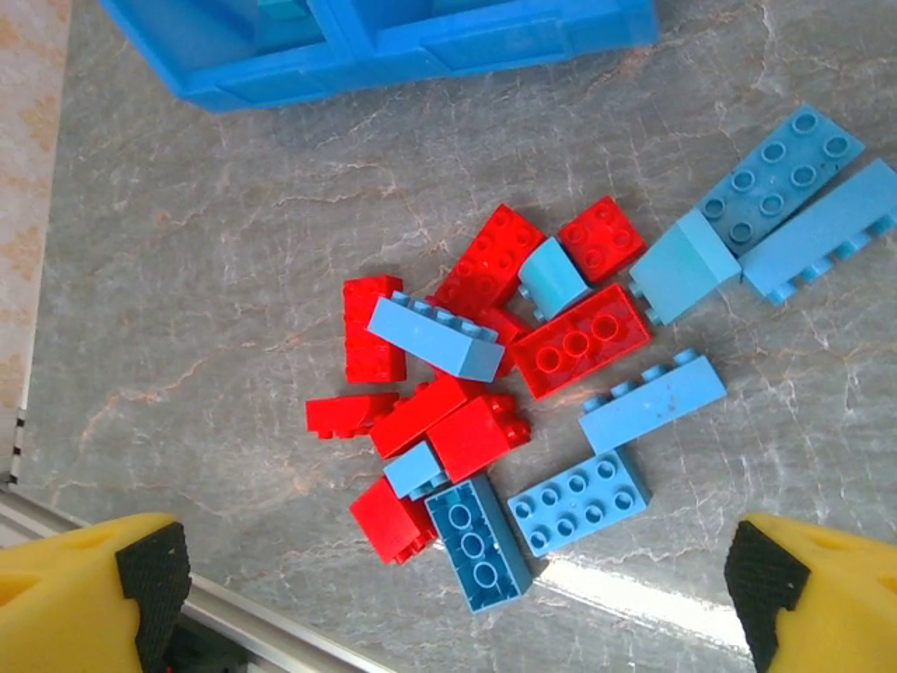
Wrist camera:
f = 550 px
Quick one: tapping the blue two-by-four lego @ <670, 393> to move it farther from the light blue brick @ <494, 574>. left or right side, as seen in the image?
left

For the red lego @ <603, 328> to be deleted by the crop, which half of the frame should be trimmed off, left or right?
right

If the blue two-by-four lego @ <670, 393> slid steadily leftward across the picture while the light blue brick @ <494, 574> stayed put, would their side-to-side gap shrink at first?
yes

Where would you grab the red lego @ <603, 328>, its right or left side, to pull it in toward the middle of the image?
left

